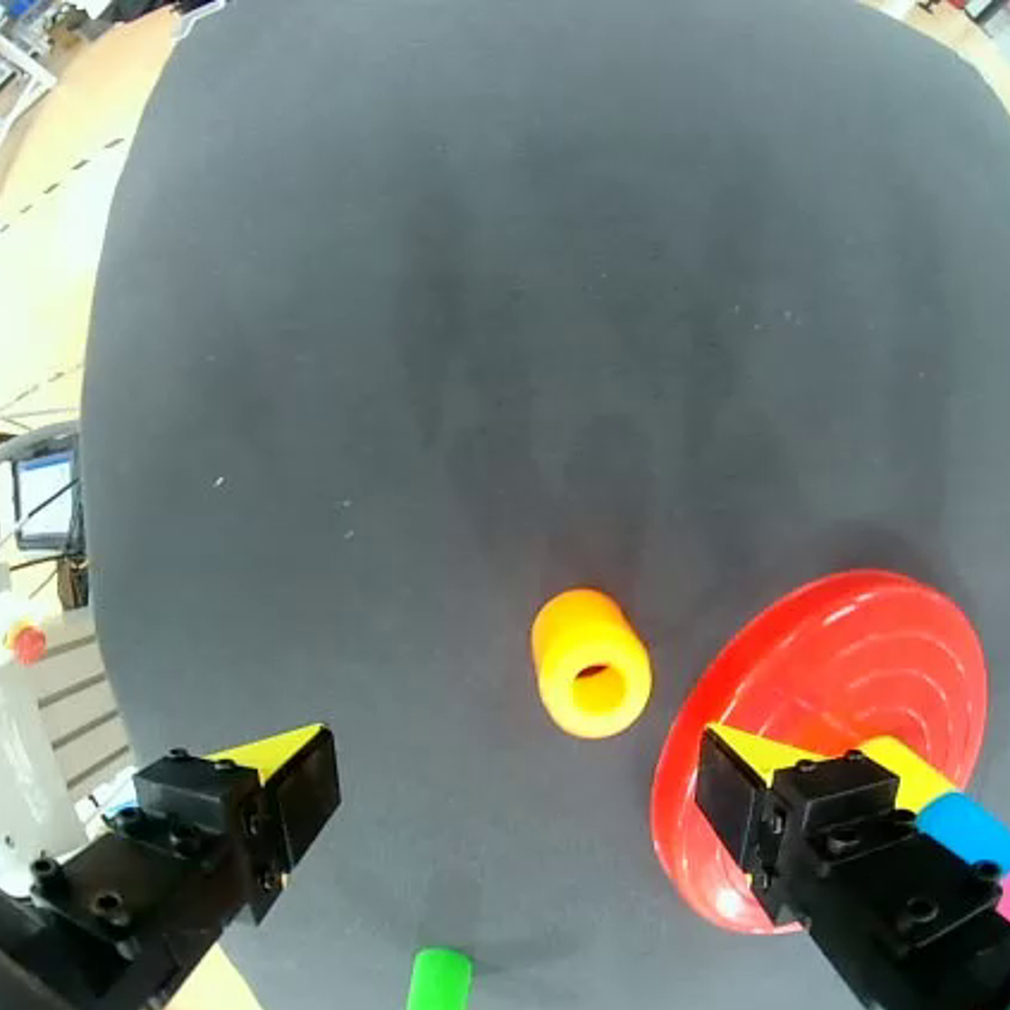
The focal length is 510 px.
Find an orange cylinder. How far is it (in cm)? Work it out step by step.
Pixel: (588, 650)
Edges: (537, 673), (645, 652)
Size in pixels = √((645 − 537)² + (673 − 652)²) = 110 px
Actual size ≈ 2.6 cm
Depth = focal length × actual size / size in pixels = 510 × 2.6 / 110 = 12.1 cm
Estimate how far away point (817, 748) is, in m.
0.150
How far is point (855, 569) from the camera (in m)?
0.165
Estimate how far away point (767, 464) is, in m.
0.162
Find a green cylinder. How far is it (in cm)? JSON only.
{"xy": [445, 972], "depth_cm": 17.1}
